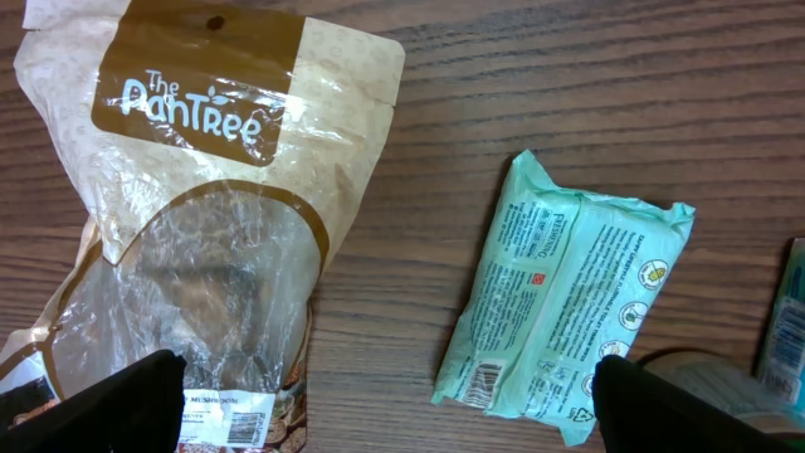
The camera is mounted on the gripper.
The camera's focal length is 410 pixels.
Reading the photo as a north-up map, which of the green packet near (582,249) or the barcode near (479,391) would you reach first when walking in from its southern edge?
the barcode

If the teal packet near (781,373) were mistakenly moved to exactly where the barcode near (479,391) is, would it shift to the right or left?
left

If a finger tracing straight across the picture must touch the green packet near (582,249) before the teal packet near (781,373), does it start from the left or right?
left

Trimming one side off the image so that the green packet near (582,249) stays in, which side goes, the left or right?
left

